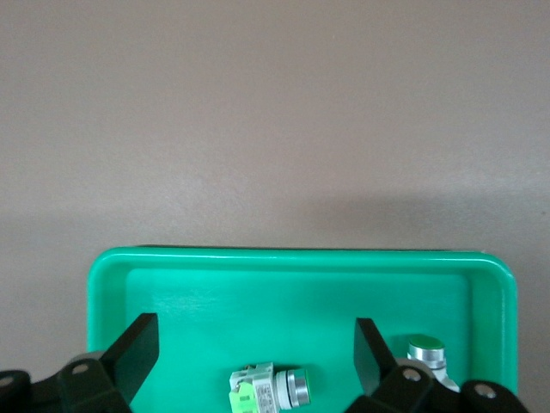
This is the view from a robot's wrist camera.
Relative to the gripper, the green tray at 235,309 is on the left.
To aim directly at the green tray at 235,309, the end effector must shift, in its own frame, down.
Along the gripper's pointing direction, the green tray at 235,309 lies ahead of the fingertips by 119 mm.
